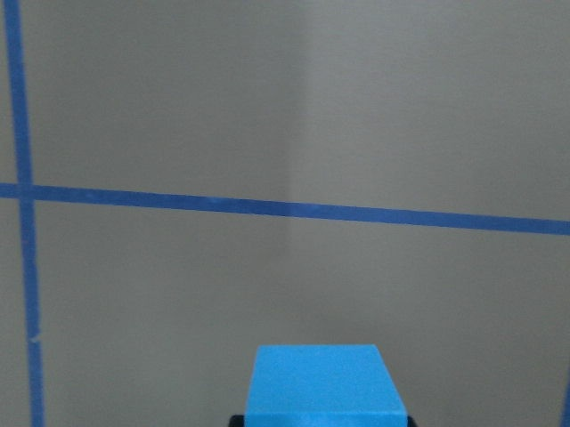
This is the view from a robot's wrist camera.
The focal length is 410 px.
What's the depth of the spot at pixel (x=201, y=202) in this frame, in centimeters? 28
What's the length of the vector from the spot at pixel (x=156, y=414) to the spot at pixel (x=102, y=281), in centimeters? 11
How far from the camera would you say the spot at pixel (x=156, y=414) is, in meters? 0.30
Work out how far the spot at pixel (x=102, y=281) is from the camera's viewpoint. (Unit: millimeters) 284
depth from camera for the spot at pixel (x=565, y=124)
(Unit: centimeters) 28
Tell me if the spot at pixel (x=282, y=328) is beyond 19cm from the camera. yes
